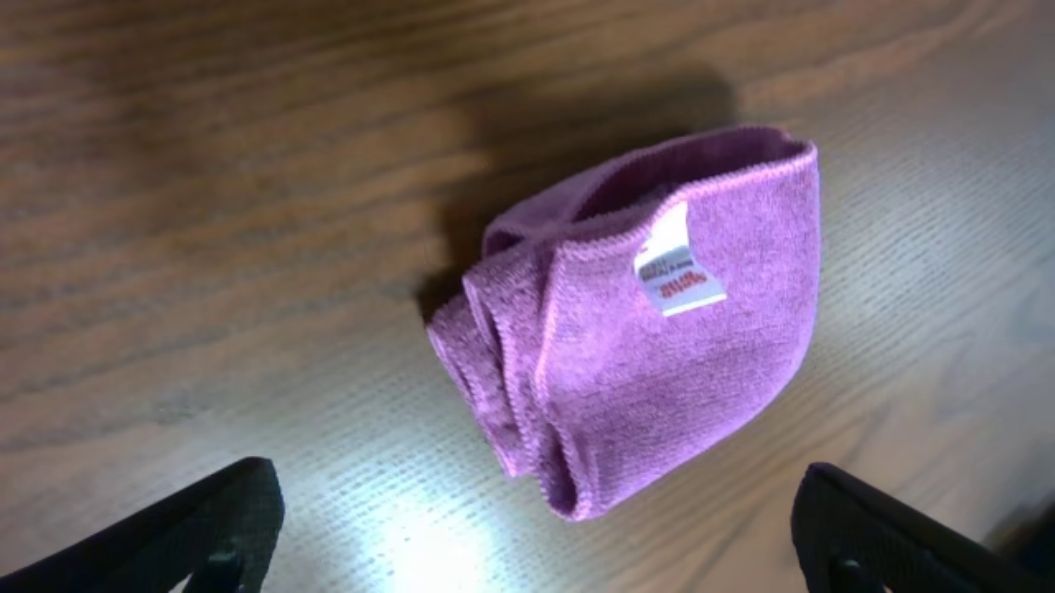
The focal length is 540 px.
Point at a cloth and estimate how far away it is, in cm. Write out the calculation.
Pixel: (643, 371)
Edge pixels: (581, 173), (731, 433)
Size in the image = sqrt((731 - 581)^2 + (433 - 173)^2) = 300 px
Physical size ≈ 11.1 cm
Distance from the camera = focal length * physical size / size in the image = 540 * 11.1 / 300 = 20.0 cm
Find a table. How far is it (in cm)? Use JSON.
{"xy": [165, 163], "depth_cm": 15.5}
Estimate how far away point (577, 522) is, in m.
0.237
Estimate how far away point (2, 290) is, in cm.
14.5
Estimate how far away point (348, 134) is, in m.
0.174
